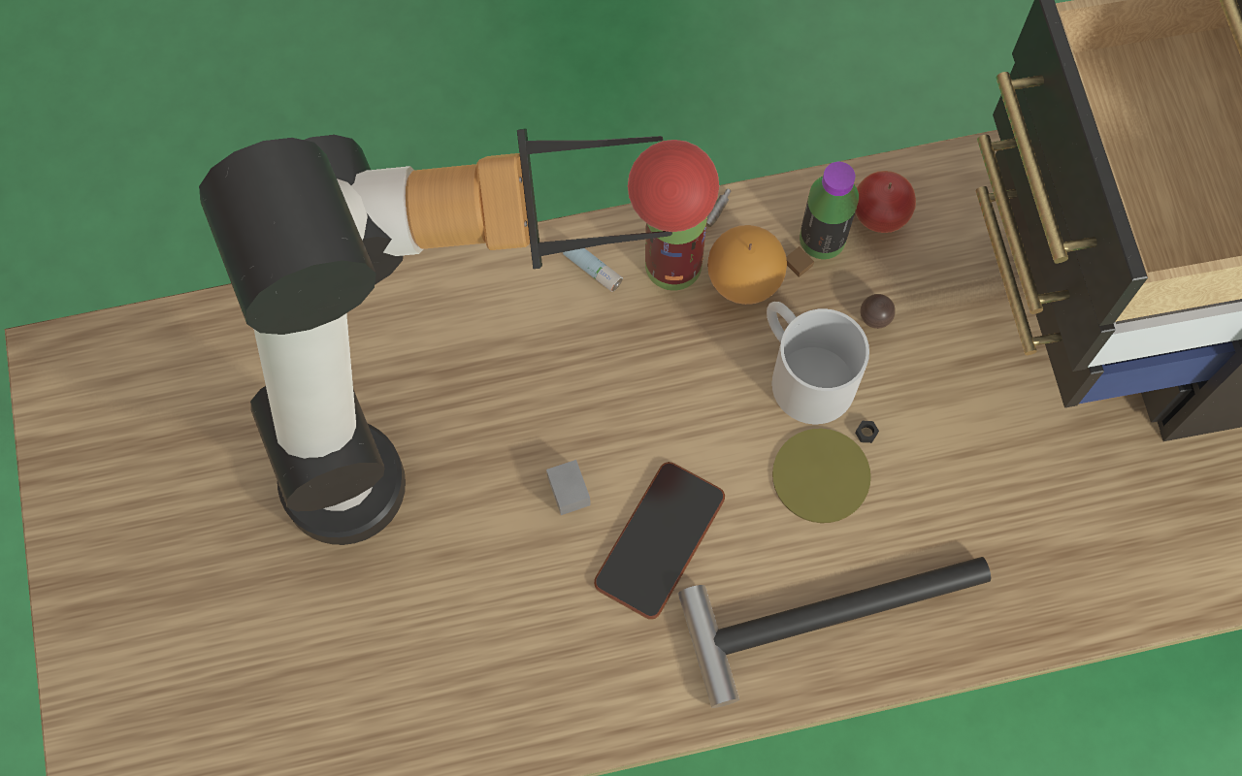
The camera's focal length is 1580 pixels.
**How far is the bottle at pixel (830, 211) from where the picture was taken? Give it in feet.**
~5.0 ft

**Please tell me the depth of the mug at pixel (817, 362) as seen from the camera. Give it in feet.**
~5.2 ft

**How far away from the viewer does the battery at pixel (595, 268) sit? Give it in feet.**
~5.2 ft

**Is the camera more than 8 ft away from the point at (1231, 88)? Yes or no?**
No

**What's the as-the-crow-flies distance from the mug at pixel (817, 362) to the bottle at pixel (830, 211)? Give it in feet.**
~0.5 ft

